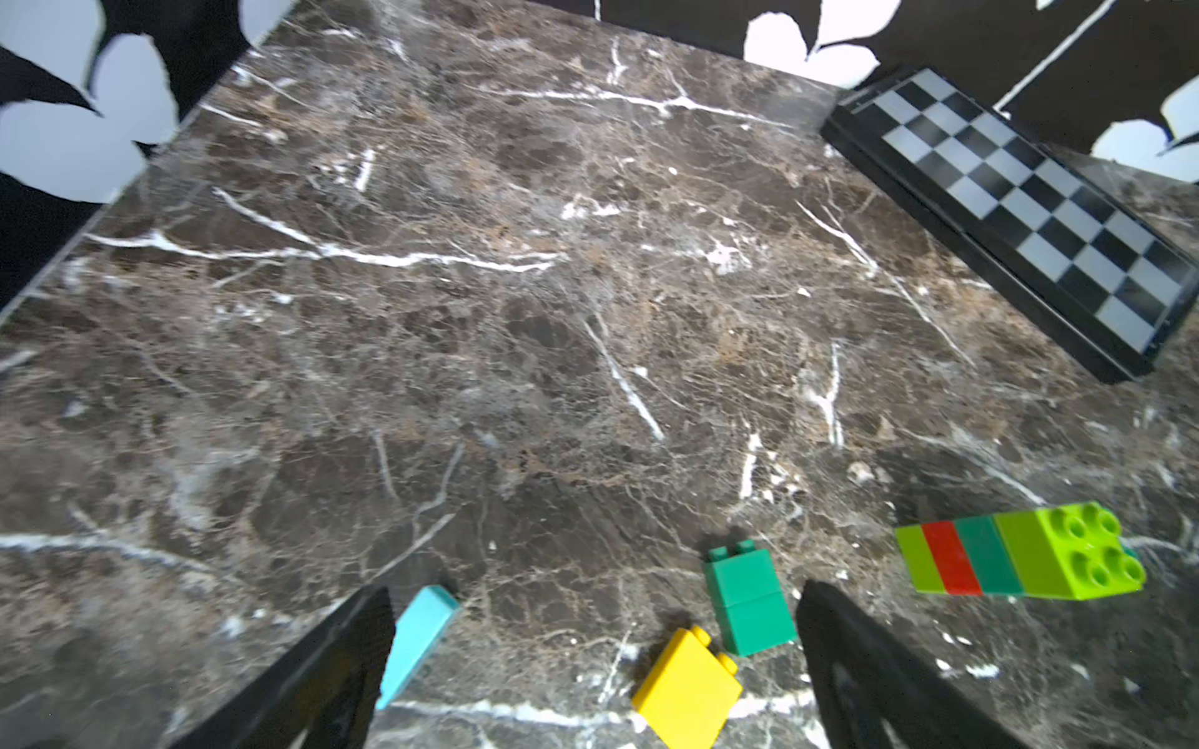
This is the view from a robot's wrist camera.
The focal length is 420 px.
Q1. Rotate the picture so its right edge becomes the top. Is the pale blue brick at [416, 638] now below or above the loose dark green brick at [750, 600]?
a: below
b: above
A1. a

Q2. Sweeping the gripper from the image's left edge toward its right edge, which object does it meet first, the yellow brick at [688, 691] or the pale blue brick at [416, 638]?
a: the pale blue brick
b: the yellow brick
A2. a

